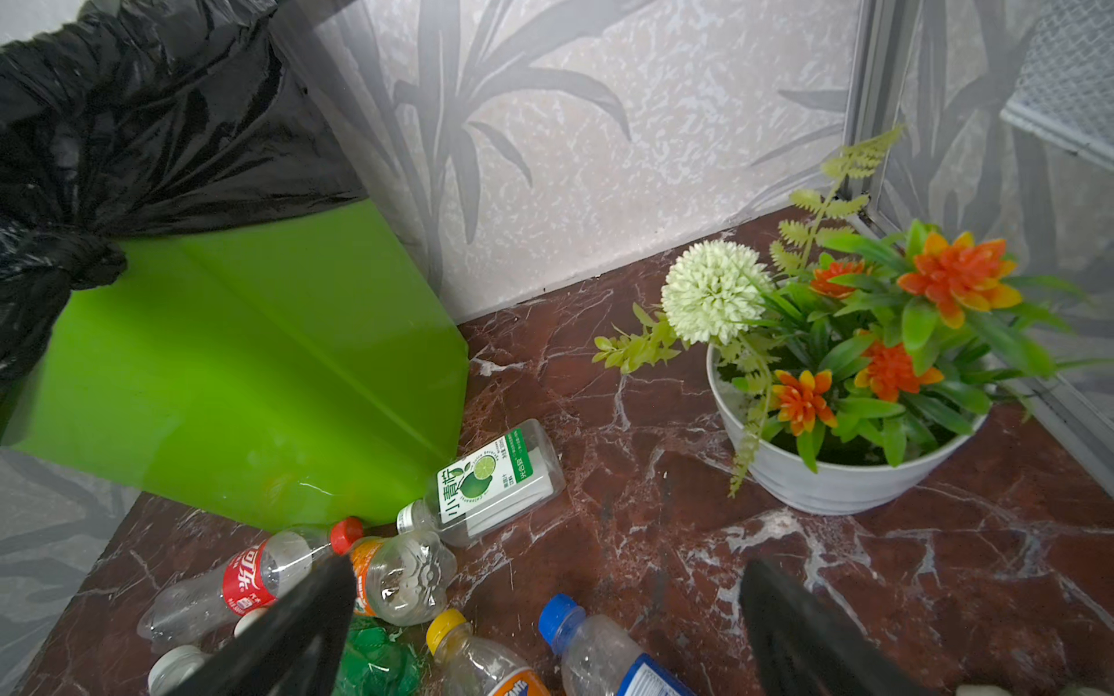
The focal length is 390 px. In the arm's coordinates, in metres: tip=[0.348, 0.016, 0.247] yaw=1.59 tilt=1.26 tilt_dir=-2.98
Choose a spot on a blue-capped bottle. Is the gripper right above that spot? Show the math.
Blue-capped bottle: at (605, 663)
Spot straight below the gripper: (677, 677)
Error right in the picture ≈ -0.039 m
Error up in the picture ≈ 0.007 m
Picture right, in the arm's axes = (cos(yaw), sin(yaw)) = (cos(1.59), sin(1.59)) = (-0.019, 1.000)
Picture up, in the arm's axes = (-sin(yaw), cos(yaw)) = (-1.000, -0.019)
Move = error right * picture right + error up * picture up = -0.039 * (-0.019, 1.000) + 0.007 * (-1.000, -0.019) = (-0.006, -0.039) m
Target = tip + move = (0.348, 0.016) + (-0.006, -0.039) = (0.342, -0.023) m
Distance to move = sqrt((-0.006)^2 + (-0.039)^2) = 0.039 m
Lined up (within 0.02 m)? 0.039 >= 0.02, so no
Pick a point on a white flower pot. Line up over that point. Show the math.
White flower pot: at (845, 489)
Spot straight below the gripper: (677, 677)
Error right in the picture ≈ 0.109 m
Error up in the picture ≈ 0.061 m
Picture right, in the arm's axes = (cos(yaw), sin(yaw)) = (cos(1.59), sin(1.59)) = (-0.019, 1.000)
Picture up, in the arm's axes = (-sin(yaw), cos(yaw)) = (-1.000, -0.019)
Move = error right * picture right + error up * picture up = 0.109 * (-0.019, 1.000) + 0.061 * (-1.000, -0.019) = (-0.063, 0.108) m
Target = tip + move = (0.348, 0.016) + (-0.063, 0.108) = (0.285, 0.124) m
Distance to move = sqrt((-0.063)^2 + 0.108^2) = 0.125 m
Already lined up (within 0.02 m)? 0.125 >= 0.02, so no
